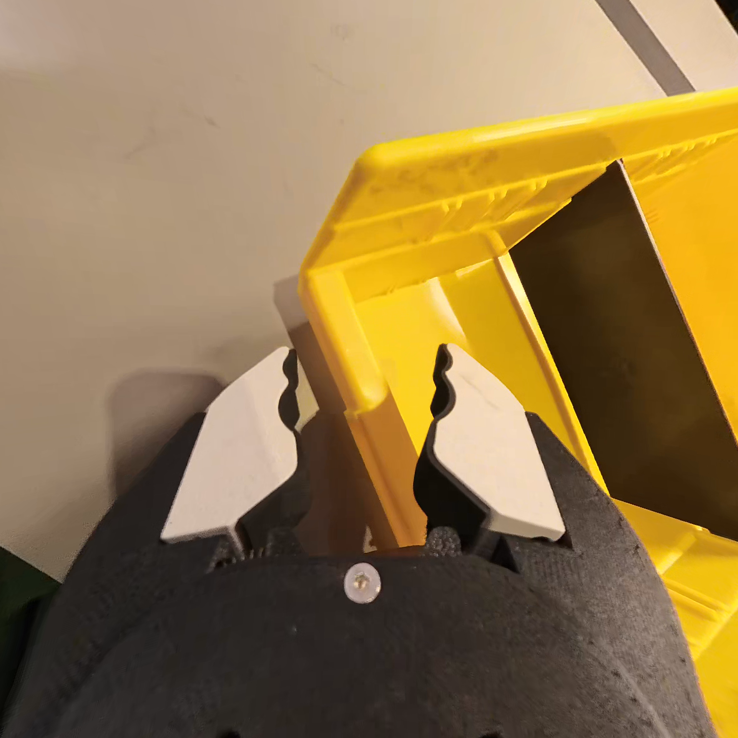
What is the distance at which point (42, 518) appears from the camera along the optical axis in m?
0.130

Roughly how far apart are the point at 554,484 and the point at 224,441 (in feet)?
0.265

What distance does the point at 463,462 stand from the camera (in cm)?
7.5

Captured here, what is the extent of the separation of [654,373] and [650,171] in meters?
0.120

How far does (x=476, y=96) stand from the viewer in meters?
0.230

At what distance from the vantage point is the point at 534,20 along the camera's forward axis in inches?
10.15

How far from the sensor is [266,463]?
0.245 ft

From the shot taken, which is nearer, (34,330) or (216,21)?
(34,330)

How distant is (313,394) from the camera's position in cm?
17.0

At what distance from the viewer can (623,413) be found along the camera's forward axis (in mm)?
189

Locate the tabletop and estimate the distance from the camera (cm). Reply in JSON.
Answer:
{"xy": [159, 159], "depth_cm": 16.0}

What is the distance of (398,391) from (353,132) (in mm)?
166

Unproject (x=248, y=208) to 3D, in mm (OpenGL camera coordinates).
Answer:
(-67, 89, -171)

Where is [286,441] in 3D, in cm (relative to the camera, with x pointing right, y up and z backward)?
(-2.2, -1.9, -8.0)

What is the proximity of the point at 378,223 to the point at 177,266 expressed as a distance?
0.111 metres

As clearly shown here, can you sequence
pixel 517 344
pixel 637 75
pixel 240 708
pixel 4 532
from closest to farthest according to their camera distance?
1. pixel 240 708
2. pixel 4 532
3. pixel 517 344
4. pixel 637 75

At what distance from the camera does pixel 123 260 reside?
0.150m

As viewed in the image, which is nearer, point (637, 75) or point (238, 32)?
point (238, 32)
